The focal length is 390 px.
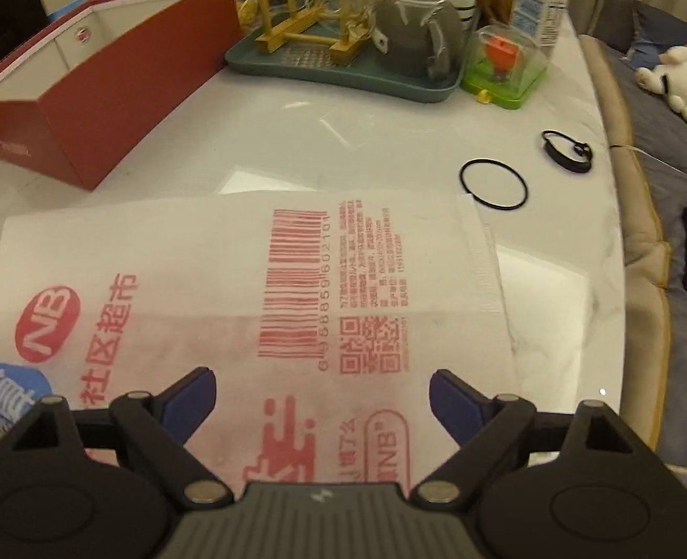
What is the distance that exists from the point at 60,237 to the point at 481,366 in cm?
33.3

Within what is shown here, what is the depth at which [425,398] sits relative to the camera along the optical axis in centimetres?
20.0

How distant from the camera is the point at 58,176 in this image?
0.300 meters

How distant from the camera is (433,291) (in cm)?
23.4

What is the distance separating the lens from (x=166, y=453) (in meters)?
0.063

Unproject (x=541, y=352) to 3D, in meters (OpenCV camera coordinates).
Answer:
(0.118, 0.043, 0.211)

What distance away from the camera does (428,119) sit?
1.065ft

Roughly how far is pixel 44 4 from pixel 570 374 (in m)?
2.145

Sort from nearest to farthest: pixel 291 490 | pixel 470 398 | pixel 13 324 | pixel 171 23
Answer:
pixel 291 490
pixel 470 398
pixel 13 324
pixel 171 23

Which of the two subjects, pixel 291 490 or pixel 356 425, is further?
pixel 356 425

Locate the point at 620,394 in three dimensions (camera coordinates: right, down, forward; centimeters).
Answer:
(17.5, 7.0, 19.4)

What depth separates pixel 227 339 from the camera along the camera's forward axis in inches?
8.48

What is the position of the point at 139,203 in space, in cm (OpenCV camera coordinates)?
(-16.3, -6.2, 28.2)

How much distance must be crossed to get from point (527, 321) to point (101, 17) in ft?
2.156

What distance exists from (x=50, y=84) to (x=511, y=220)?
59.8cm

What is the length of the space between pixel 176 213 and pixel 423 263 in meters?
0.182

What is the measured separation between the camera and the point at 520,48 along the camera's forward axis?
0.303m

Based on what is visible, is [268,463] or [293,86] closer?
[268,463]

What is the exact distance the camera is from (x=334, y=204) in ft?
0.895

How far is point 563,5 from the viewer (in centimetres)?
33.1

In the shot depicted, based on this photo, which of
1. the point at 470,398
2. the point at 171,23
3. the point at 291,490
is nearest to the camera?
the point at 291,490

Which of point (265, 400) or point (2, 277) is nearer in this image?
point (265, 400)

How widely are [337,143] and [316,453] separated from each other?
0.235m
